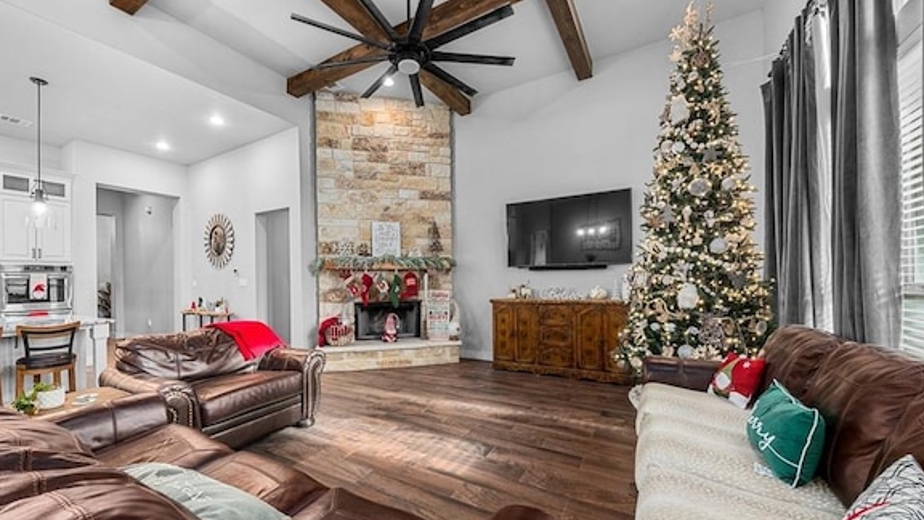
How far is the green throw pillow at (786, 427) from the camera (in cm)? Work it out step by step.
Endpoints: (750, 410), (820, 462)
True span ≈ 31.7 cm
Span in the image = √((820 - 750)² + (462 - 410)²) = 87 px
Focal length ≈ 400 px
Distance = focal length · true span / span in the image = 400 · 31.7 / 87 = 145.7 cm
